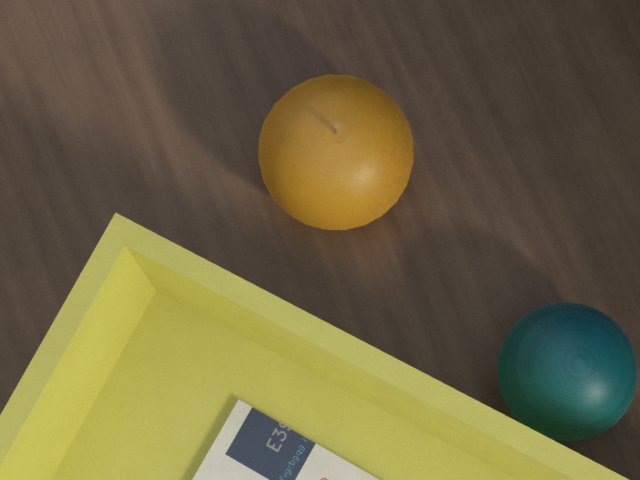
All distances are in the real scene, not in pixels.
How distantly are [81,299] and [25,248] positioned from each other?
0.454 ft

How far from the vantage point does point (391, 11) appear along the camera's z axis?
2.465 ft

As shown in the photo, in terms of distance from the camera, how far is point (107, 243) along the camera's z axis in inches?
23.74

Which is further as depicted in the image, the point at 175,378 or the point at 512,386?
the point at 175,378

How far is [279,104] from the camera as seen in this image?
68.5cm

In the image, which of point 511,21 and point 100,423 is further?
point 511,21

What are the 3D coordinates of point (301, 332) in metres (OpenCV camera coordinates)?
(-0.008, 0.039, 0.595)

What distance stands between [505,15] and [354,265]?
0.158 m

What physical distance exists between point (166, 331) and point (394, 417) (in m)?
0.123

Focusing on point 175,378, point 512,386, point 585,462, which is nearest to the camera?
point 585,462

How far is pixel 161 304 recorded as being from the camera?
2.349 ft

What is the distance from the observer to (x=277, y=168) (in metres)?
0.675

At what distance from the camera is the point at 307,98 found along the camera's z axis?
26.52 inches

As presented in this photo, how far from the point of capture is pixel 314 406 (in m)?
0.706

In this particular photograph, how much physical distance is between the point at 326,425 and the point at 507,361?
10.0 cm

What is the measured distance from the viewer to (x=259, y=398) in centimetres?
70.6

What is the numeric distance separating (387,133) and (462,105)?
0.277ft

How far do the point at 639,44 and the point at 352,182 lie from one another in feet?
0.626

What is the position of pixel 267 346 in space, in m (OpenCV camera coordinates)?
(-0.026, 0.053, 0.699)

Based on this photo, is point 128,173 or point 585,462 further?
point 128,173

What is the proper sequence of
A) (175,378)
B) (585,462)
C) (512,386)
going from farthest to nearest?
(175,378)
(512,386)
(585,462)

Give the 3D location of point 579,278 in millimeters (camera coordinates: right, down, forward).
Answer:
(133, 20, 722)

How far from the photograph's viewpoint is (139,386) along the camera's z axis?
70.8 centimetres
